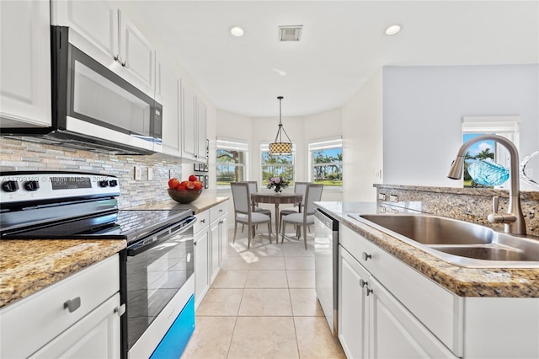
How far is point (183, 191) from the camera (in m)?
2.197
